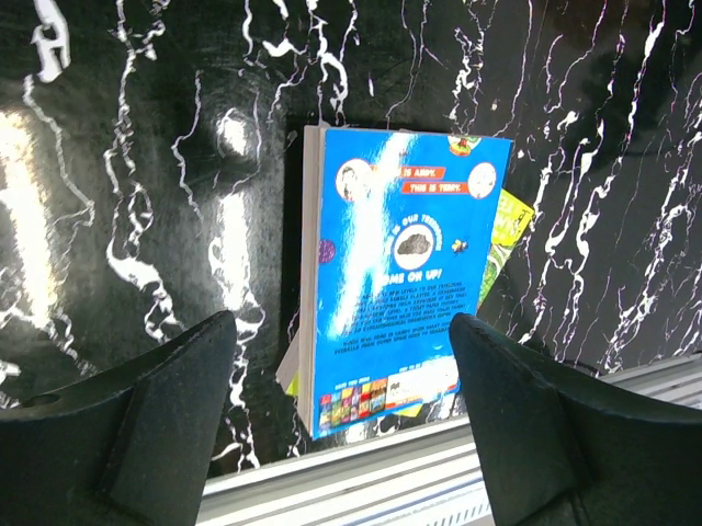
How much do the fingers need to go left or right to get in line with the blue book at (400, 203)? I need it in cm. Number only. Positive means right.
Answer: +3.0
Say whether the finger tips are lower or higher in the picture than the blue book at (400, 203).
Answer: lower
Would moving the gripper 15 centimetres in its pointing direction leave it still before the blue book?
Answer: no
